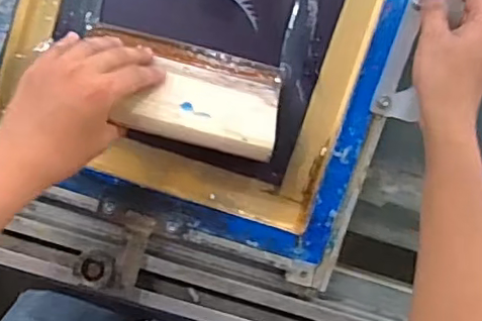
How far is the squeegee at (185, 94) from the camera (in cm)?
54.3
